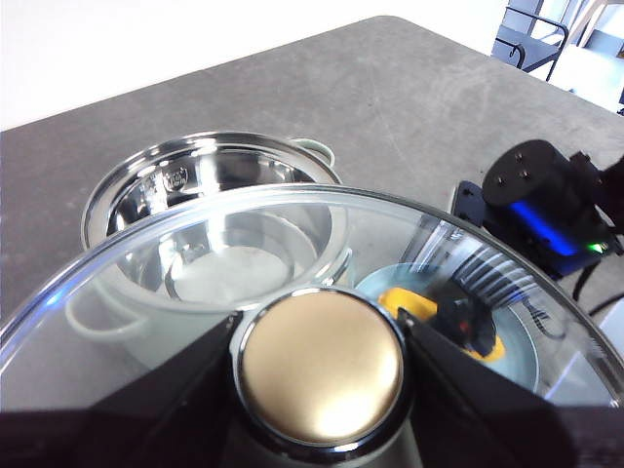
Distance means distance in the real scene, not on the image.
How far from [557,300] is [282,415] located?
0.13 m

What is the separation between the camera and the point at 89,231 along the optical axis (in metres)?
0.39

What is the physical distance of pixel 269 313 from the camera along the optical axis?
0.11 meters

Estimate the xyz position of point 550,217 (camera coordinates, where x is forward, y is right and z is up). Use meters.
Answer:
(0.285, 0.148, 0.011)

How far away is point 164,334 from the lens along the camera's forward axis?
17.2cm

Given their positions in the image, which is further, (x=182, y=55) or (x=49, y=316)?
(x=182, y=55)

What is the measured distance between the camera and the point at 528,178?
0.946 feet

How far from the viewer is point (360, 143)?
730mm

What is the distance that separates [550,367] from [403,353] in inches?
3.69

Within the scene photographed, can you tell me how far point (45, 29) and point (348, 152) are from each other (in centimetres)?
49.0

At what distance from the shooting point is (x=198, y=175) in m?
0.49

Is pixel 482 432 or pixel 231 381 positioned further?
pixel 231 381

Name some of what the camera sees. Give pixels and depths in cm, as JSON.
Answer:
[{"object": "lid", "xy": [469, 263], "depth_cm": 19.5}]

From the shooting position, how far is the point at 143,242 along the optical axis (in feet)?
0.58

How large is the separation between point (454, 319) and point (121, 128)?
684 mm

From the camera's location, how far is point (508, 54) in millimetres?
1815

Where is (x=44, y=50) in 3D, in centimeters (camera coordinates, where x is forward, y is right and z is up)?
(67.6, -41.9, 28.1)

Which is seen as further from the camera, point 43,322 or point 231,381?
point 43,322
